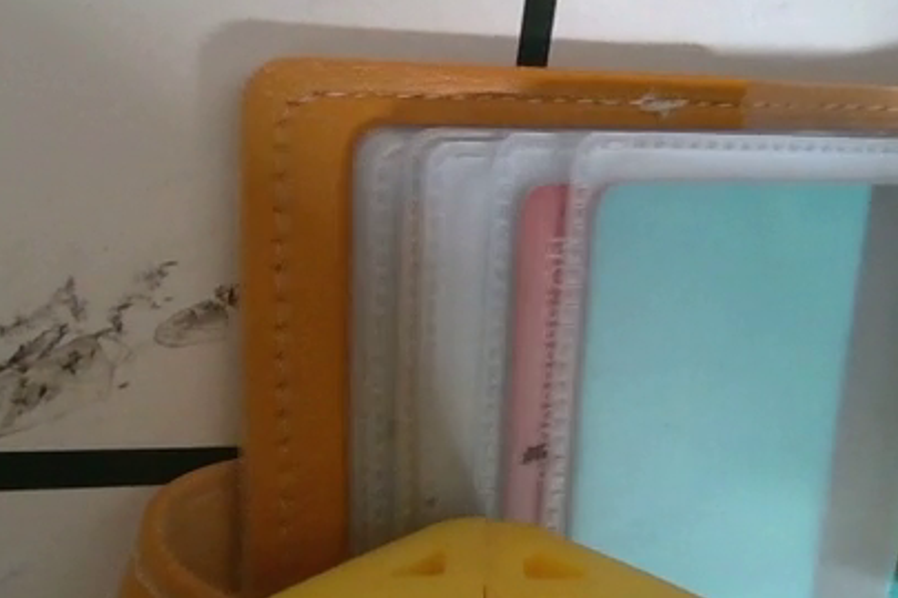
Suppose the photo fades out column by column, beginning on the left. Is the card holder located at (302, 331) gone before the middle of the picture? Yes.
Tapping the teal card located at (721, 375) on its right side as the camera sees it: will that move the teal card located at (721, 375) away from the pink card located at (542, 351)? No.
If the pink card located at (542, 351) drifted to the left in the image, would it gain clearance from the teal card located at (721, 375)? Yes.
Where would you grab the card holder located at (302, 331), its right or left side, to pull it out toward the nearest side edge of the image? Left.
